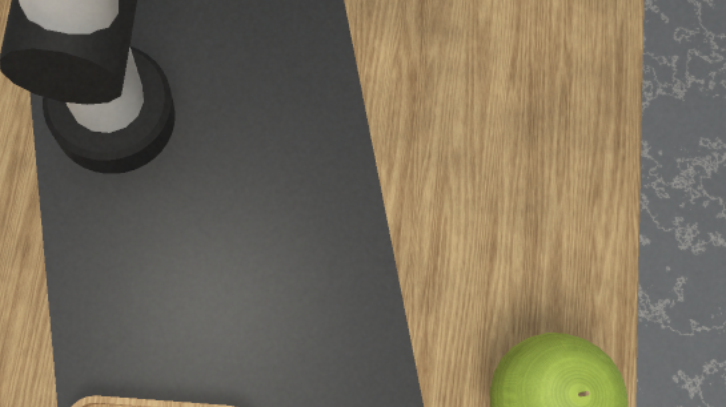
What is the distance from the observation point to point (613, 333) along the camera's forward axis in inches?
22.16

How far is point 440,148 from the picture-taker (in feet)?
1.928

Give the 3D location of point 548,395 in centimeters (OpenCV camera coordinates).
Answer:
(10.6, 11.1, 47.2)

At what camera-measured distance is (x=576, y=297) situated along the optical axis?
22.33 inches

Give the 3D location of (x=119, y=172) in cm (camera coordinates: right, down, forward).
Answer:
(-16.7, -2.2, 54.6)

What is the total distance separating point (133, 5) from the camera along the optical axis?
43.9cm

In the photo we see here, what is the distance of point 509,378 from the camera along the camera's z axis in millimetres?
489

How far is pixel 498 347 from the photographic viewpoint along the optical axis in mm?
550

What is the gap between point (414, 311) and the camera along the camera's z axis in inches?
21.64

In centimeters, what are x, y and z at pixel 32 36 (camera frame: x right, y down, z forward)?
(-16.4, -8.3, 39.6)

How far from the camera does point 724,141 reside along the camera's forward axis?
58.45 inches

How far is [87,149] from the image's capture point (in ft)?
1.699

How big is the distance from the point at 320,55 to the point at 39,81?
0.736 feet
